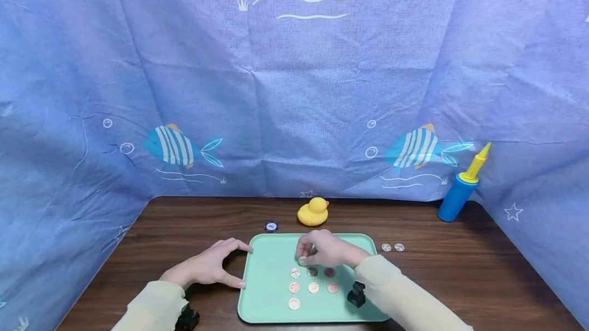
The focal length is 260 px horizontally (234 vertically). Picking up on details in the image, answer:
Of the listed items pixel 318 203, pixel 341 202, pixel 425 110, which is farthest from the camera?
pixel 341 202

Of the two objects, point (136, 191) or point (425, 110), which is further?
point (136, 191)

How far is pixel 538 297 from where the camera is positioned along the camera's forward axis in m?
0.527

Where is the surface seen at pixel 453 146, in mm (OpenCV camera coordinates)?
(403, -53, 637)

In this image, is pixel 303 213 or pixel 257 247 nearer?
pixel 257 247

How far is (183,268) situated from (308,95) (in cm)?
46.0

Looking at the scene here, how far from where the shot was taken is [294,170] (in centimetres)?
67.6

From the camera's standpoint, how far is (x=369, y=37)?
18.83 inches

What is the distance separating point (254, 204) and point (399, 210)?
432 millimetres

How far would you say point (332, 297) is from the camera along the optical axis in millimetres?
525

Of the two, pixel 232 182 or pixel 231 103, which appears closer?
pixel 231 103

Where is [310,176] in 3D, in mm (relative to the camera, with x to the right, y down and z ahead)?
(44, 32, 688)

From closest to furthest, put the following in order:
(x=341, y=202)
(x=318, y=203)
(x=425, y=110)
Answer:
(x=425, y=110)
(x=318, y=203)
(x=341, y=202)

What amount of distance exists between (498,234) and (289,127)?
0.646 metres

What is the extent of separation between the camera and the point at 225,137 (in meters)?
0.628

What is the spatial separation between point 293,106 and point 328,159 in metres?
0.171

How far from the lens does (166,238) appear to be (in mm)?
655

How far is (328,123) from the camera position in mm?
585

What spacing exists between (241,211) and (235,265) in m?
0.193

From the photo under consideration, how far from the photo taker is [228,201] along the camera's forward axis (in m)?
0.781

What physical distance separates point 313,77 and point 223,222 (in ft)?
1.553

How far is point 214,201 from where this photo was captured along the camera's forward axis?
30.93 inches

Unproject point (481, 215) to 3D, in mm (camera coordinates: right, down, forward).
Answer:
(545, 162, 728)
